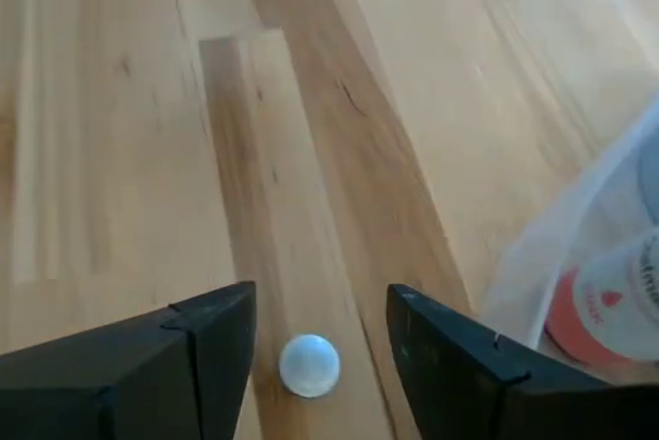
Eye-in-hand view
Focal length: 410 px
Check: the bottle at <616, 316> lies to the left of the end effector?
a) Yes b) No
b
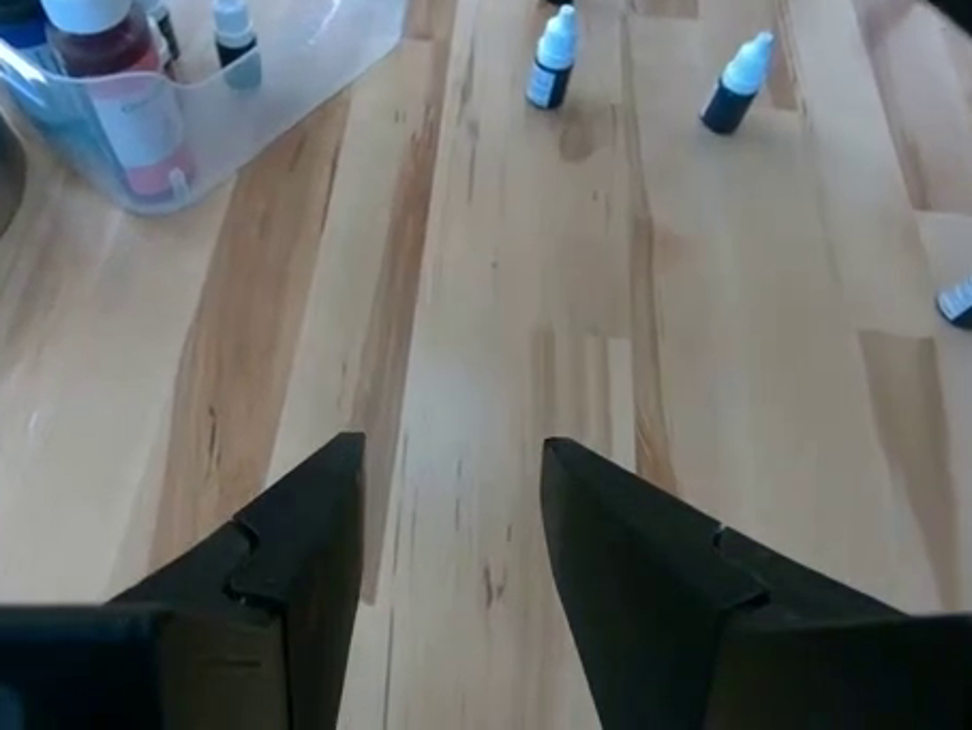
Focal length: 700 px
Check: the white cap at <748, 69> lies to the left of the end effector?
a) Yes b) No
b
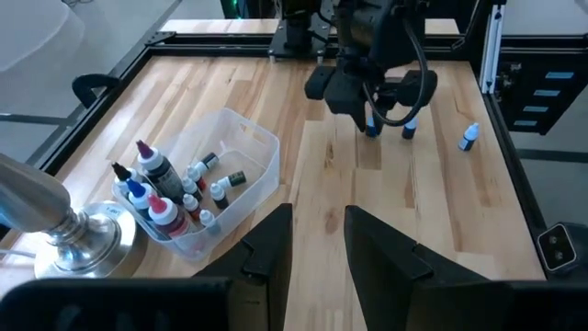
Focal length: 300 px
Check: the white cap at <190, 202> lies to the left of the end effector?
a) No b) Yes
b
